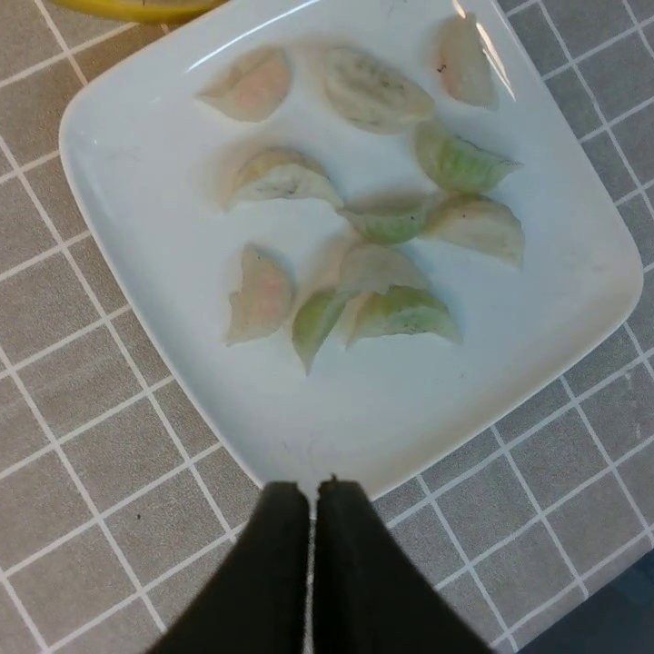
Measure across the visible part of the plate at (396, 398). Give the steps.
True size: about 23.7 cm
Opposite edges: (150, 337), (553, 101)
Size in the image = sqrt((553 - 150)^2 + (337 - 101)^2) = 467 px
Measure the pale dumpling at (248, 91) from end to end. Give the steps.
True size: about 4.2 cm
Opposite edges: (224, 114), (286, 57)
Size in the image = sqrt((286 - 224)^2 + (114 - 57)^2) = 84 px
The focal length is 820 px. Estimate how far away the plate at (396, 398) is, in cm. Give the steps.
Distance = focal length * true size / size in the image = 820 * 23.7 / 467 = 41.6 cm
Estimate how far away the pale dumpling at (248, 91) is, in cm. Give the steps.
Distance = focal length * true size / size in the image = 820 * 4.2 / 84 = 41.0 cm
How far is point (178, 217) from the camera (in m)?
0.386
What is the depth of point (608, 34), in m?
0.461
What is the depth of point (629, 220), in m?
0.441
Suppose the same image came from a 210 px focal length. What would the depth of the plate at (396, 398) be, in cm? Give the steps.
Distance = focal length * true size / size in the image = 210 * 23.7 / 467 = 10.7 cm
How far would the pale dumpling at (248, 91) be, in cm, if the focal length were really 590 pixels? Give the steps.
Distance = focal length * true size / size in the image = 590 * 4.2 / 84 = 29.5 cm
